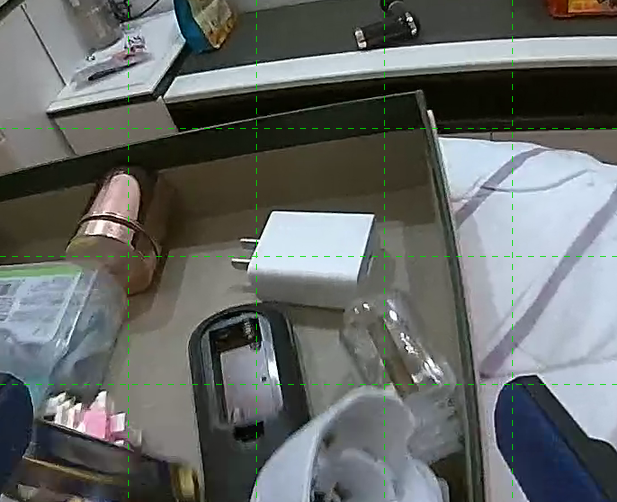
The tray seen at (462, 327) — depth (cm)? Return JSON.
{"estimate_cm": 16.1}
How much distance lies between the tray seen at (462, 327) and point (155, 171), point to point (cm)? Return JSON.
{"estimate_cm": 18.4}
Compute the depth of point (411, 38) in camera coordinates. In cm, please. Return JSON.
{"estimate_cm": 99.4}
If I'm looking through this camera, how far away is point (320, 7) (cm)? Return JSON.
{"estimate_cm": 118.7}
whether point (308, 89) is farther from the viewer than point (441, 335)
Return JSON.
{"estimate": true}
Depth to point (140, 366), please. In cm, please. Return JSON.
{"estimate_cm": 24.3}
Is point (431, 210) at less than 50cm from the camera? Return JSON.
{"estimate": true}
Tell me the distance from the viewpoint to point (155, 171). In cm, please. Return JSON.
{"estimate_cm": 27.9}
